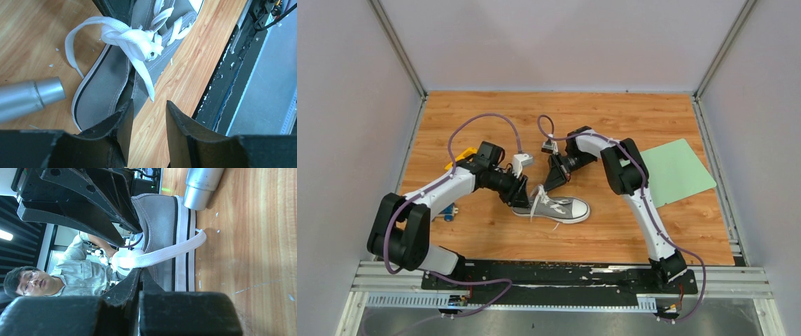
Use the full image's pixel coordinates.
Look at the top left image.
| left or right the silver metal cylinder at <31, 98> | left |
